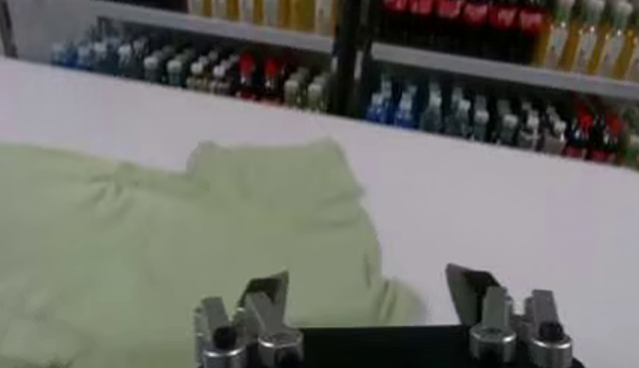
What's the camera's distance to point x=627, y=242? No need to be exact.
approx. 0.5 meters
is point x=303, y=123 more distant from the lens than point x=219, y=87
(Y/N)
N
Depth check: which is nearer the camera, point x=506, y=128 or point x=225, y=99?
point x=225, y=99
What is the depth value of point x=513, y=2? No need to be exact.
approx. 1.2 meters
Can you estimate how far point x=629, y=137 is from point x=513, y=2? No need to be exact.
approx. 0.5 meters
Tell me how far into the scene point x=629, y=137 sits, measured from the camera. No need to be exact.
approx. 1.3 meters
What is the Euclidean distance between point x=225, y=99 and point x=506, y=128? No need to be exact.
approx. 0.9 meters
